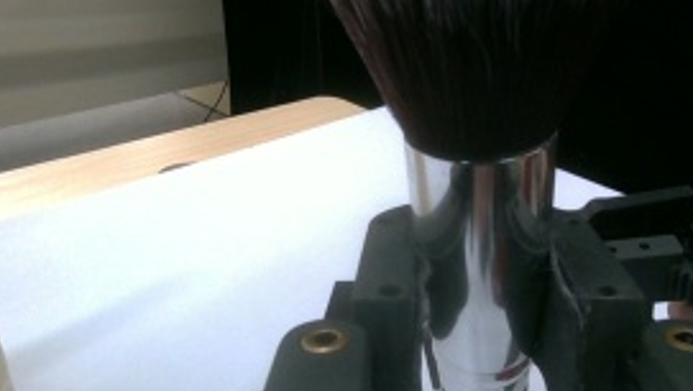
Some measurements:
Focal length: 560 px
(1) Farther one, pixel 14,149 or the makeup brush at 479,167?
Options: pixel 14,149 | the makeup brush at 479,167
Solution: pixel 14,149
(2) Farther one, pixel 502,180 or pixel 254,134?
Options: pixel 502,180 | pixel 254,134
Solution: pixel 254,134
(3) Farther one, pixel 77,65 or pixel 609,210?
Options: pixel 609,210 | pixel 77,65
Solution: pixel 77,65
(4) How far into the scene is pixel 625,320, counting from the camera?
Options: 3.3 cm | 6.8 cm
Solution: 6.8 cm
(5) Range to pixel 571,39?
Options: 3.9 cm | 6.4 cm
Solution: 6.4 cm
